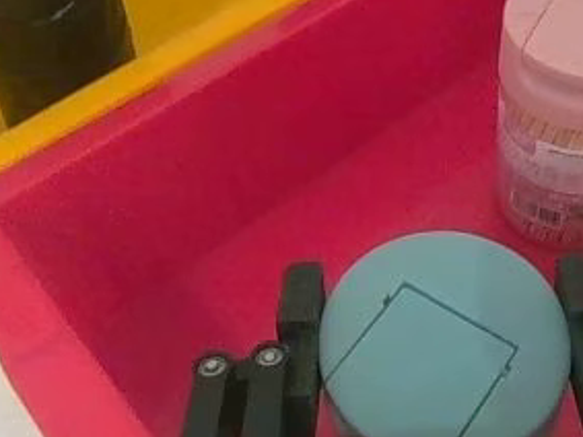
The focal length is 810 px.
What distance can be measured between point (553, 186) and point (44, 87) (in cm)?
16.2

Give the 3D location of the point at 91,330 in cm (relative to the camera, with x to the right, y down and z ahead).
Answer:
(-5.9, 3.3, 26.0)

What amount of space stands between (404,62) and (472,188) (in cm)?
4.9

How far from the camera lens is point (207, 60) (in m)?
0.230

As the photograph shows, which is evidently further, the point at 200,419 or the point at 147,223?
the point at 147,223

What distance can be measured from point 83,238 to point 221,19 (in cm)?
7.3

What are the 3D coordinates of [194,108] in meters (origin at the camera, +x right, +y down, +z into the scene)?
(-0.026, -0.031, 0.229)

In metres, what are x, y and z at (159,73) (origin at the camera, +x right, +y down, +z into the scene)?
(-0.036, -0.041, 0.228)

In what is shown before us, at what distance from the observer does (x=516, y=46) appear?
202 mm

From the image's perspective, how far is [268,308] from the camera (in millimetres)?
259

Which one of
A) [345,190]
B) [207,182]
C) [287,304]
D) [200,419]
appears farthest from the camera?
[345,190]

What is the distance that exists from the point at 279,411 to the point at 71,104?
12.3cm

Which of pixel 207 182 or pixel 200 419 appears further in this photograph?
pixel 207 182

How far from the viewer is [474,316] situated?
153 millimetres

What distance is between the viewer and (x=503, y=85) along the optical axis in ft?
0.716

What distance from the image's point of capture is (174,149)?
0.234m

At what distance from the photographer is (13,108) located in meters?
0.280

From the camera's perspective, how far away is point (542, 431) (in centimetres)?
14.5

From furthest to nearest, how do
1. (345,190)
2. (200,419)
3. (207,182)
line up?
(345,190)
(207,182)
(200,419)

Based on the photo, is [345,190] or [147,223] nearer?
[147,223]

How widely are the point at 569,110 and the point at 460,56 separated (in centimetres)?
9.6

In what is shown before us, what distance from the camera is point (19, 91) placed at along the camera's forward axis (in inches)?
10.67

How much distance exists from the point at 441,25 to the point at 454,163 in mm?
49
